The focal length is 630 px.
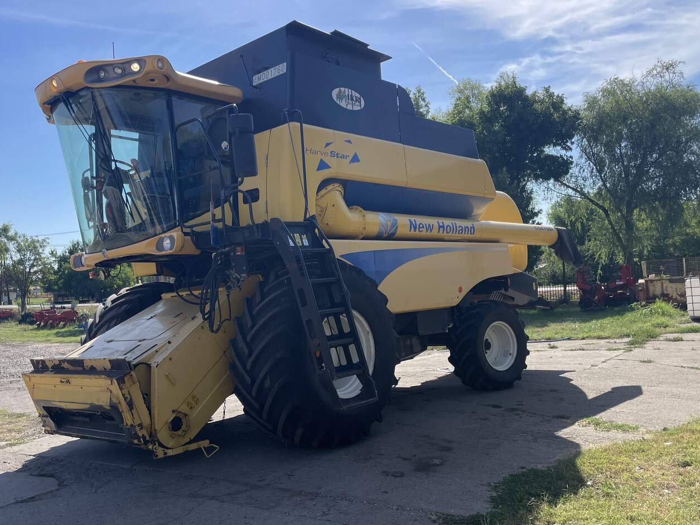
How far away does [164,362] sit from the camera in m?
4.96

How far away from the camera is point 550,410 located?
23.9 ft

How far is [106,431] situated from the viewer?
5.11 metres

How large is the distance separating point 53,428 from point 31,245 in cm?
4520

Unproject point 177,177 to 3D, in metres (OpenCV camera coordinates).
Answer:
(-1.71, -0.84, 6.18)

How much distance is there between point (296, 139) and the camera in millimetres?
6368

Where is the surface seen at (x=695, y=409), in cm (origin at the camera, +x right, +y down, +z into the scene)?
(366, 157, 686)

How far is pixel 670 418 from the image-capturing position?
6503 mm

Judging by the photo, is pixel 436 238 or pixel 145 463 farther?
pixel 436 238

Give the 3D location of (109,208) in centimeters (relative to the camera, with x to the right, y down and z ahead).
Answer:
(-245, -55, 632)

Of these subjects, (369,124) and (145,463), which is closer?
(145,463)

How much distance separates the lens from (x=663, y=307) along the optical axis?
20984mm

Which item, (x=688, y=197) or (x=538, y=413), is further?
(x=688, y=197)

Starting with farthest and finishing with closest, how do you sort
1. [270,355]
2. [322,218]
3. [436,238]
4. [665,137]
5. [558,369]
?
[665,137], [558,369], [436,238], [322,218], [270,355]

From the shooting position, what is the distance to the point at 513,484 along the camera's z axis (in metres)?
4.54

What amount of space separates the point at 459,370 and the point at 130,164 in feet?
16.6

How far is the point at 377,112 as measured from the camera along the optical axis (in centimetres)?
761

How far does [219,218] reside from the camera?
604 cm

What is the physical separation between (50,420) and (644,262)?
1048 inches

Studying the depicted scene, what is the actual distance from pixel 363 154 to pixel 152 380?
362 cm

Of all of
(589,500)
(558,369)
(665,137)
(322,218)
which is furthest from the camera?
(665,137)

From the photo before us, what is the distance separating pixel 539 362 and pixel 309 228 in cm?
720

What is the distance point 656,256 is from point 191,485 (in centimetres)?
3581
